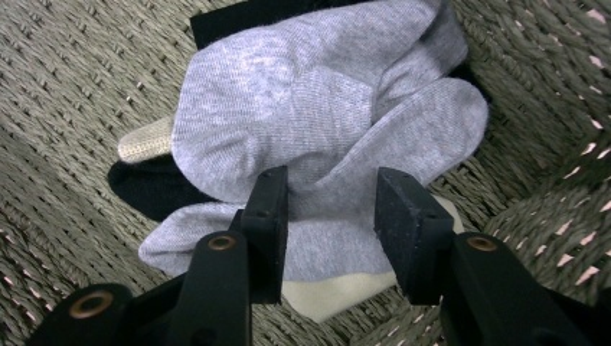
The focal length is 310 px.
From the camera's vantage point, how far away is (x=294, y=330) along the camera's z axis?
176 millimetres

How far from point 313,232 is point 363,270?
0.099 ft

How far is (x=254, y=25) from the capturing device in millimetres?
148

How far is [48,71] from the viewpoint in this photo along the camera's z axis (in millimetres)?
180

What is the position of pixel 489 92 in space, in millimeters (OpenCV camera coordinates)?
(89, -38, 150)

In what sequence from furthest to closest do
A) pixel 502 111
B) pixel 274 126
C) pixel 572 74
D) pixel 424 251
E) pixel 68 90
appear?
1. pixel 68 90
2. pixel 502 111
3. pixel 572 74
4. pixel 274 126
5. pixel 424 251

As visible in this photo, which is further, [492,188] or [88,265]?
[88,265]

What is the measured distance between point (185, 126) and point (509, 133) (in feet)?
0.480

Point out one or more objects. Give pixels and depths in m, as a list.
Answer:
- grey sock [317,136]: 0.100 m
- black sock [143,189]: 0.125 m

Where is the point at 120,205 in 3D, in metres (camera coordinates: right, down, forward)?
(-0.108, 0.019, 0.183)

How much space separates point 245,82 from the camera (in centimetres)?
10.1

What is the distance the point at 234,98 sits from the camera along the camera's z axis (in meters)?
0.101

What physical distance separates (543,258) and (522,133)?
6.7 centimetres

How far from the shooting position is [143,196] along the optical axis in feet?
0.411

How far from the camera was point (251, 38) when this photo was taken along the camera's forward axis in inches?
4.03

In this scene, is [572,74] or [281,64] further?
[572,74]

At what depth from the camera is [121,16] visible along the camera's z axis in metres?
0.171

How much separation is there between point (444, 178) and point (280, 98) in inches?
3.95
